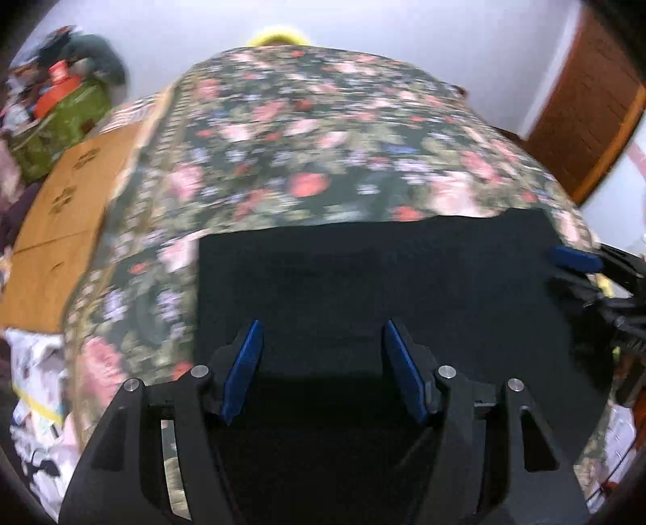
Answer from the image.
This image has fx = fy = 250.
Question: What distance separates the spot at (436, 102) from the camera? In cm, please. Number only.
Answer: 46.3

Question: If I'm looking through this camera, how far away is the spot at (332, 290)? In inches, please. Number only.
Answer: 5.8

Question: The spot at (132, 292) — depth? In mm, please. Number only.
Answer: 167

